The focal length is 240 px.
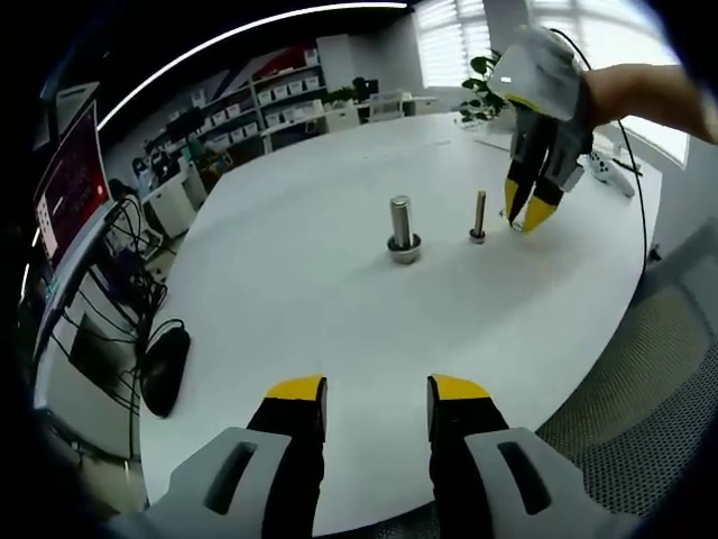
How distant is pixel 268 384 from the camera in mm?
175

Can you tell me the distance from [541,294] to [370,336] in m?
0.170

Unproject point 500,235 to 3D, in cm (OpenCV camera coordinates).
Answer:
(15.8, -4.7, 26.0)

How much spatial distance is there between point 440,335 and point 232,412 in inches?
7.67

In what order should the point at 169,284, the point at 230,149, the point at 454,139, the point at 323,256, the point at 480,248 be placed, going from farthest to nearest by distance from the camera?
the point at 230,149
the point at 454,139
the point at 169,284
the point at 323,256
the point at 480,248

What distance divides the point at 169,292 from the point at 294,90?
5.603m

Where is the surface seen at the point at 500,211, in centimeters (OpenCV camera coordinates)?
(18.3, -8.8, 29.5)

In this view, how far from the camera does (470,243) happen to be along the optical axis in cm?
25.9

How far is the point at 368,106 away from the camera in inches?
103.43

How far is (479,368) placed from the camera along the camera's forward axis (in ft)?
0.513

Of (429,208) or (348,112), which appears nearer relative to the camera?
(429,208)

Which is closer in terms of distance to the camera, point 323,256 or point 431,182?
point 323,256

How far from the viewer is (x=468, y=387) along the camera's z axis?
8.7 cm

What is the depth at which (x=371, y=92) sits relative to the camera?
315.3 cm

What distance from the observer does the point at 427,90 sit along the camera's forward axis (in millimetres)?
3240

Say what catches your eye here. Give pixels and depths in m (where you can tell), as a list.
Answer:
- green plant (485, 84)
- red screen (70, 181)
- black mouse (165, 368)
- large white round table (303, 292): 0.247 m
- long curved ceiling light (256, 24)

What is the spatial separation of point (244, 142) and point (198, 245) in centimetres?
520.5

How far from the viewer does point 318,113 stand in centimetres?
265.6
